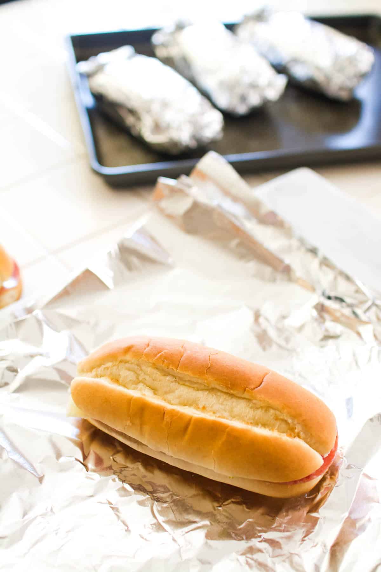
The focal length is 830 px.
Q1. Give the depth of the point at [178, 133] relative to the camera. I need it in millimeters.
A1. It's roughly 695 mm from the lens.

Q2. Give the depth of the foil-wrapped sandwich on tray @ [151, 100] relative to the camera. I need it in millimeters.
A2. It's roughly 720 mm from the lens.

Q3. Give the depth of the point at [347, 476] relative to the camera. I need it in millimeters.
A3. It's roughly 481 mm from the lens.

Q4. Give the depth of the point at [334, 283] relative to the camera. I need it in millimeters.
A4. It's roughly 582 mm from the lens.

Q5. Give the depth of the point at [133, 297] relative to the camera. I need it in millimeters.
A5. It's roughly 575 mm from the lens.

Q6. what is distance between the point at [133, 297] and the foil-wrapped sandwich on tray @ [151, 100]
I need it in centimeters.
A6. roughly 22.3 cm

